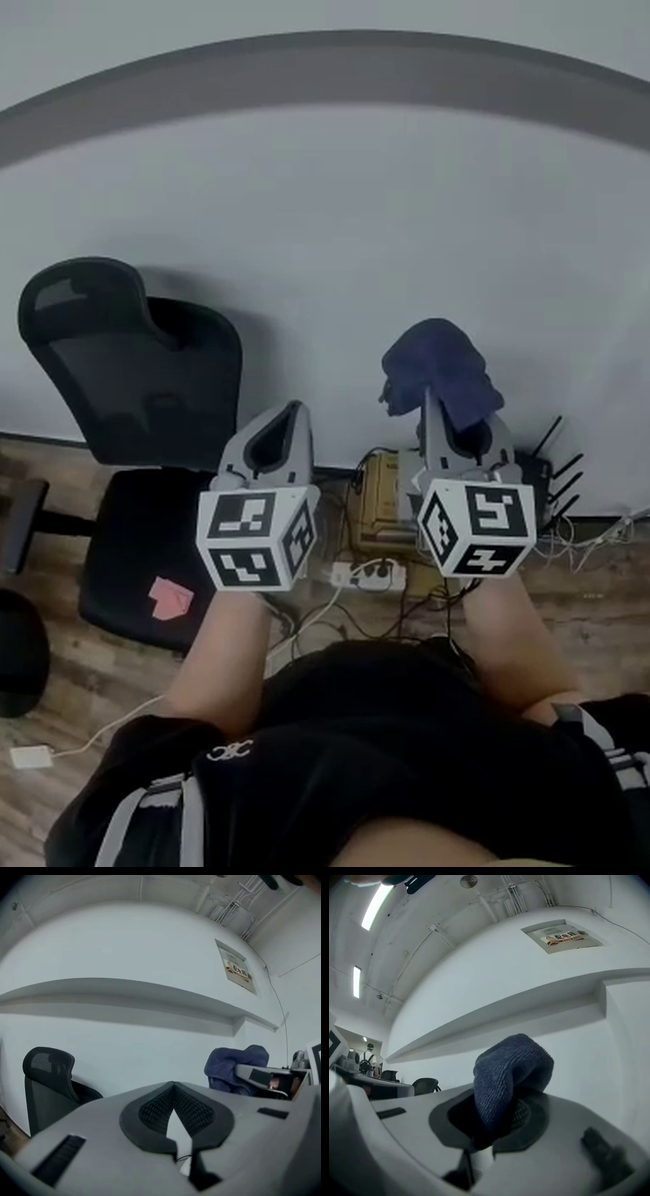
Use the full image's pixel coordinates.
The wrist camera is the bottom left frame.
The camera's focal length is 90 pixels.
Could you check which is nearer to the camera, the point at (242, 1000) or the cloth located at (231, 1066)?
the cloth located at (231, 1066)
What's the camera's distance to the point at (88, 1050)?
46.4 cm
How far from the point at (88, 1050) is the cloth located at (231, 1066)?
62.4 cm
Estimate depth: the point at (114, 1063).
47.6 cm
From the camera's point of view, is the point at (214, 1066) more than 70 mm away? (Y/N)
Y
